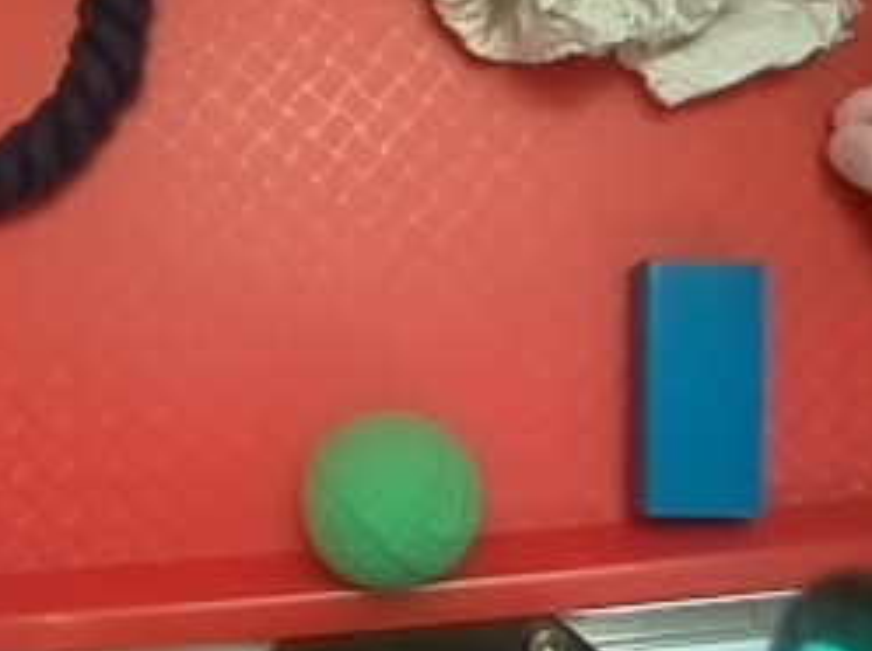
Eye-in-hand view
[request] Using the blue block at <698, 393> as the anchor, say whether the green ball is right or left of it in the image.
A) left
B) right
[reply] A
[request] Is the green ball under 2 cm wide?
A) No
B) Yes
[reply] A
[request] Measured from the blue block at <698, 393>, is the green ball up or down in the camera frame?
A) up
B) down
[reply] B
